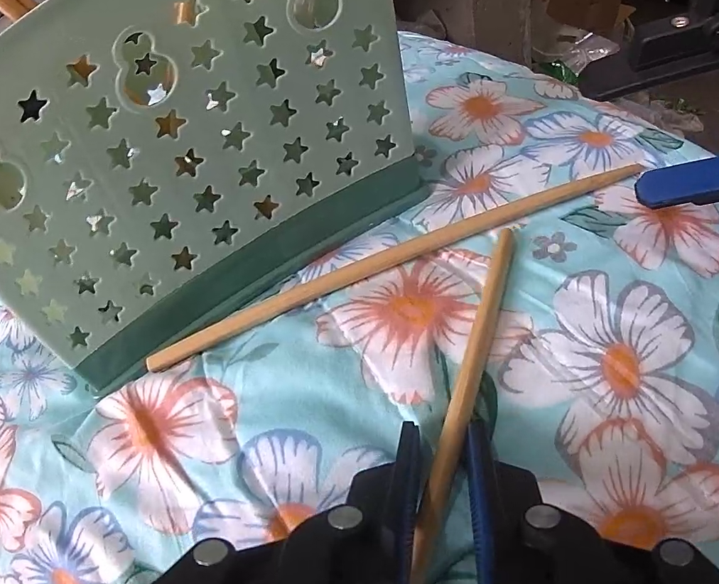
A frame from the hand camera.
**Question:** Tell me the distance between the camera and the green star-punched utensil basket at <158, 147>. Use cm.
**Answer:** 11.2cm

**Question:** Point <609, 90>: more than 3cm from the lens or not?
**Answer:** yes

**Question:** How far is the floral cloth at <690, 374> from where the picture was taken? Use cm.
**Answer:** 9.5cm

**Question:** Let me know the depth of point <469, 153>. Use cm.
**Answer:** 18.3cm

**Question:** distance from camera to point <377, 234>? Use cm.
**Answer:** 16.2cm

